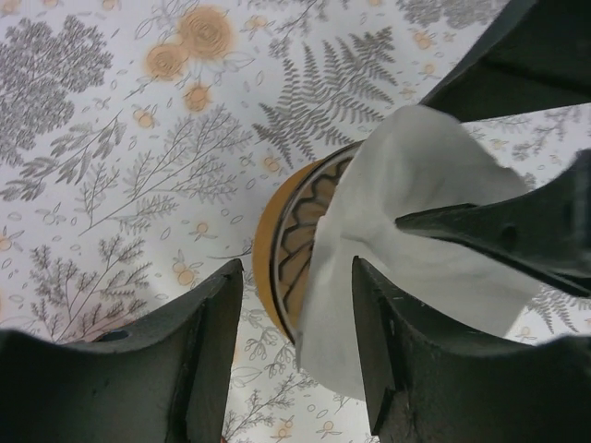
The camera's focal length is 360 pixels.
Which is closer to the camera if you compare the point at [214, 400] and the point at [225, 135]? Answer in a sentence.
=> The point at [214, 400] is the nearer one.
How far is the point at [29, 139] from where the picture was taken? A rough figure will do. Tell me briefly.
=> 11 inches or so.
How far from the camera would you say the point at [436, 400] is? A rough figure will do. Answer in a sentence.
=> It's roughly 2 inches from the lens.
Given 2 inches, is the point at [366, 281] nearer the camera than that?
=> No
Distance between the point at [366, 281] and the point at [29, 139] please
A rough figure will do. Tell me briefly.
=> Best guess: 12 inches.
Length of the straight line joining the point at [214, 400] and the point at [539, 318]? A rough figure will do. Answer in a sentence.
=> That's roughly 14 inches.
